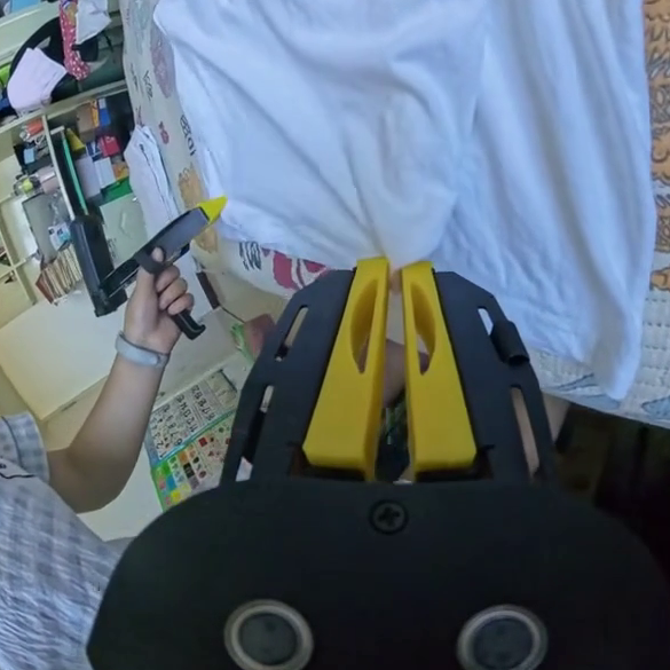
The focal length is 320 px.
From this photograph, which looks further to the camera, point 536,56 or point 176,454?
point 176,454

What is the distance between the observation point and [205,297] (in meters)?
3.215

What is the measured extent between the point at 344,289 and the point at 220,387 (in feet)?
7.437

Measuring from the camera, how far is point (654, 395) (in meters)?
0.122

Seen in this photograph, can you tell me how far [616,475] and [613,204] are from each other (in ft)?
2.892

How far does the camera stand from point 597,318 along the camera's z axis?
12.6 cm

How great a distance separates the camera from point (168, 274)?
374 millimetres

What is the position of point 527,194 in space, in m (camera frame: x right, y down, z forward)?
(0.089, -0.064, 0.122)

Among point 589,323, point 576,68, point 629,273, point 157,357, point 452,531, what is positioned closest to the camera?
point 452,531

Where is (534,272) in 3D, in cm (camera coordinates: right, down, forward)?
(10.2, -3.0, 14.3)

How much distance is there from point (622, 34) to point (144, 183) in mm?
923

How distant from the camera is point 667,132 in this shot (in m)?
0.059

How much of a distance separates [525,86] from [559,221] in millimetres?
64

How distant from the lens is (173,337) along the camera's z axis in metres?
0.418

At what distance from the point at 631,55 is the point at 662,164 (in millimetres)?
44

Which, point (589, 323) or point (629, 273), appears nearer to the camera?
point (629, 273)

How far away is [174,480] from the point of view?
1610 millimetres

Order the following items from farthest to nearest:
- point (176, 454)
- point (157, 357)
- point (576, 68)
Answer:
point (176, 454)
point (157, 357)
point (576, 68)

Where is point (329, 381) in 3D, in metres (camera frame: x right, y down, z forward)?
(-0.002, 0.011, 0.080)

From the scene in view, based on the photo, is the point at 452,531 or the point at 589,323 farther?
the point at 589,323

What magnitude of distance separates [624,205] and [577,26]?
7.7 cm

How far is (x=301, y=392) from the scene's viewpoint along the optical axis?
0.258 ft

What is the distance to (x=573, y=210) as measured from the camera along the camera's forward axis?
0.358ft
